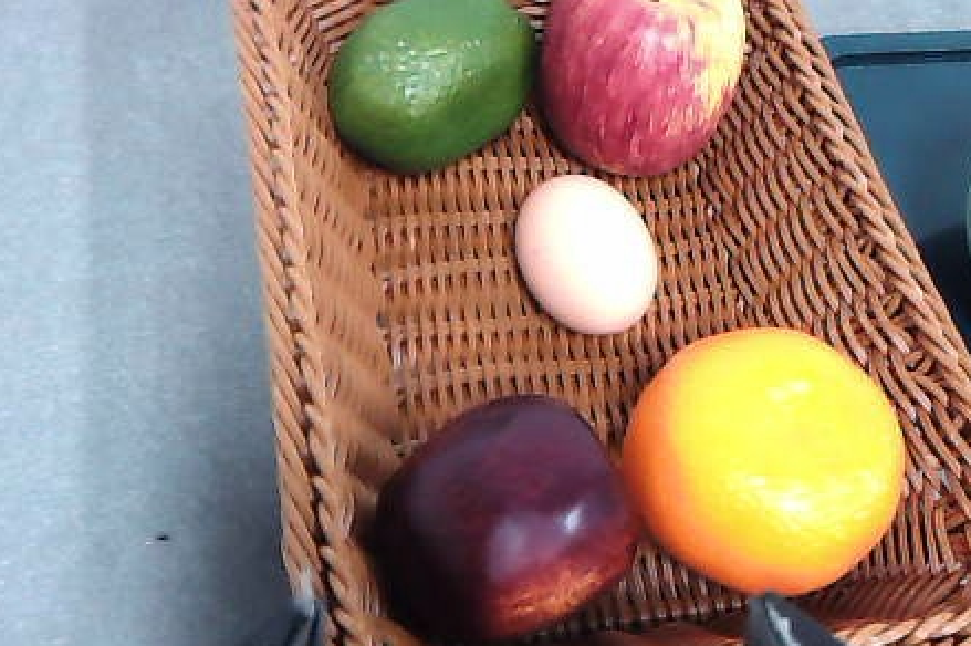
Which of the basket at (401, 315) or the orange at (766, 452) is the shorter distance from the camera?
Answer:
That's the orange.
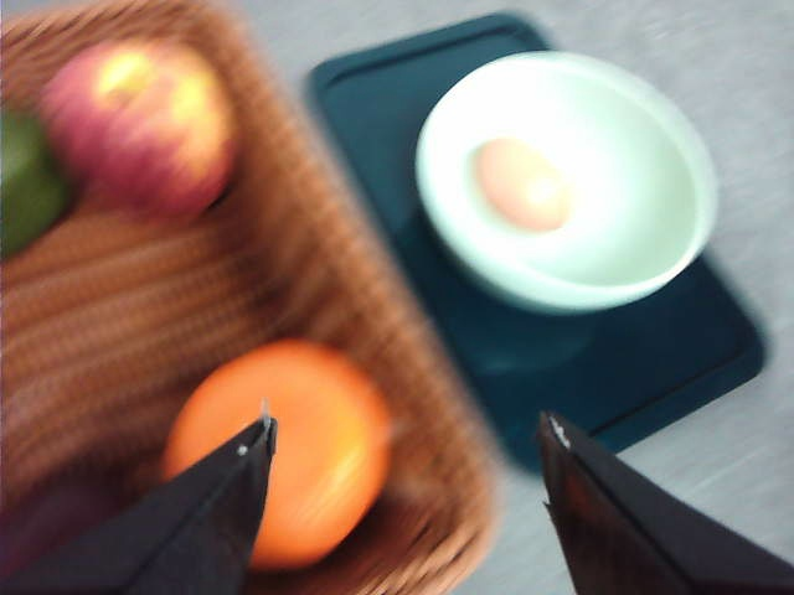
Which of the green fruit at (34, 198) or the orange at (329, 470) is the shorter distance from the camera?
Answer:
That's the orange.
